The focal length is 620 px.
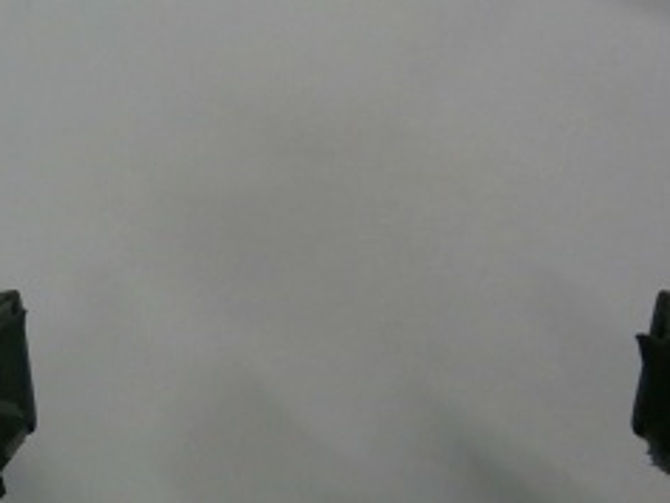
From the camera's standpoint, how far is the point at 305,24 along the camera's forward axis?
0.638ft

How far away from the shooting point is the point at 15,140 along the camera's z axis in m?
0.16

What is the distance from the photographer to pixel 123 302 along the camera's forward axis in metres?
0.14

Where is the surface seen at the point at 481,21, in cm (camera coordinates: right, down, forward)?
(4.5, -7.1, 19.9)

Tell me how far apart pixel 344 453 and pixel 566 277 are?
0.224 feet

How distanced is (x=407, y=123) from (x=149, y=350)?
93 millimetres

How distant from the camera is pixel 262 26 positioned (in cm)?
19.2

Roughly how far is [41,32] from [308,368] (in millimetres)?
136

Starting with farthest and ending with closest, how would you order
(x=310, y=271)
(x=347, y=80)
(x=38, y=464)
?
(x=347, y=80), (x=310, y=271), (x=38, y=464)

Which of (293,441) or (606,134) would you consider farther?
(606,134)

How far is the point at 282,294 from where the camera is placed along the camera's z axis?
0.473ft

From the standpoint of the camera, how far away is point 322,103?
0.581ft

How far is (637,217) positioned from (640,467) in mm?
64

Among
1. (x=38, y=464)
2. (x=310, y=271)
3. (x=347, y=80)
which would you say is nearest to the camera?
(x=38, y=464)

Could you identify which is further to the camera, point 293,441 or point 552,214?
point 552,214

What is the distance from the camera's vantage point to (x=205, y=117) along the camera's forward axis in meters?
0.17

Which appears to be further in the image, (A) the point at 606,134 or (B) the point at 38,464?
(A) the point at 606,134

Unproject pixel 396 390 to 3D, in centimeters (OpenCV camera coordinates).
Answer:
(1.3, 3.0, 13.4)

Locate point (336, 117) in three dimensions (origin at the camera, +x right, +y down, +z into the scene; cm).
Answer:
(0.0, -3.7, 17.4)

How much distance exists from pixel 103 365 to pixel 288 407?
0.137 ft

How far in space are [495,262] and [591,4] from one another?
0.11 meters

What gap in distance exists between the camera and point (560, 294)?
0.489 feet

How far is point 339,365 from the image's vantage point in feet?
0.45
